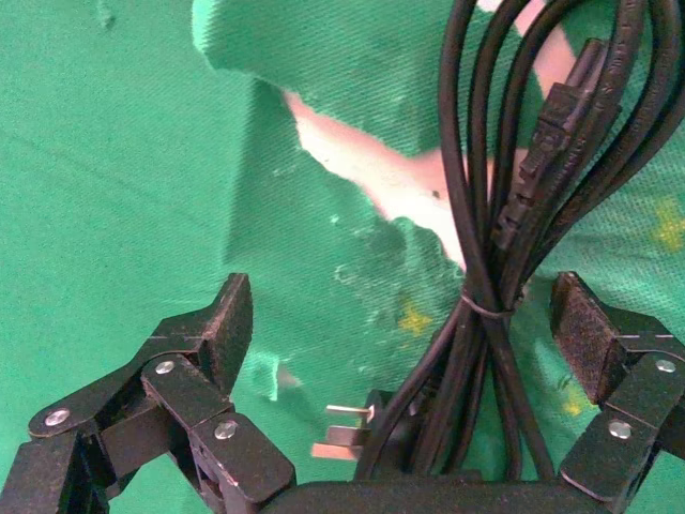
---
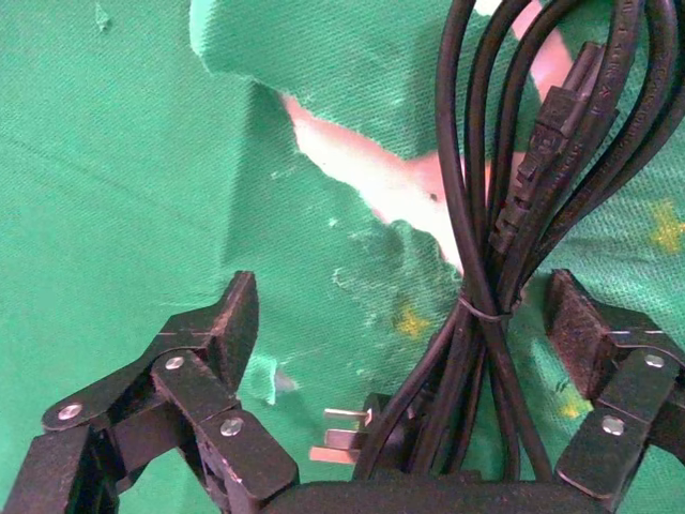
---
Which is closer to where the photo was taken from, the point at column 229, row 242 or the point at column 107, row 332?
point at column 229, row 242

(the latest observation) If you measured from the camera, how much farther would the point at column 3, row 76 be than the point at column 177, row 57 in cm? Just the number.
3.4

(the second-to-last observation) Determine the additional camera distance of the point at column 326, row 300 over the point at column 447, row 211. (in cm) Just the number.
3.2

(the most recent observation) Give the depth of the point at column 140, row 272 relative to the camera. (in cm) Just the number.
22.5

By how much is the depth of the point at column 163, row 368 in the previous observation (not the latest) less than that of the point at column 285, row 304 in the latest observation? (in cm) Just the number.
9.3

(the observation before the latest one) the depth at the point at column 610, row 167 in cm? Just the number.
12.4

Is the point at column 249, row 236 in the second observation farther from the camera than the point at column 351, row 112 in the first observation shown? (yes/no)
yes

